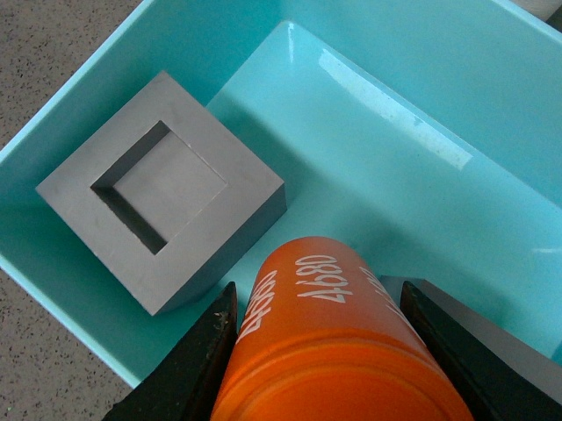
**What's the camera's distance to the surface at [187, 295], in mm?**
The surface at [187, 295] sits about 188 millimetres away.

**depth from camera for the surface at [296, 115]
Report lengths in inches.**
I'd estimate 10.3 inches.

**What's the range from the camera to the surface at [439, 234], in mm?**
It's 242 millimetres away.

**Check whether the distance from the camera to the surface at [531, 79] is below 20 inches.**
yes

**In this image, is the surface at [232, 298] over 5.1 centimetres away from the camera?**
yes

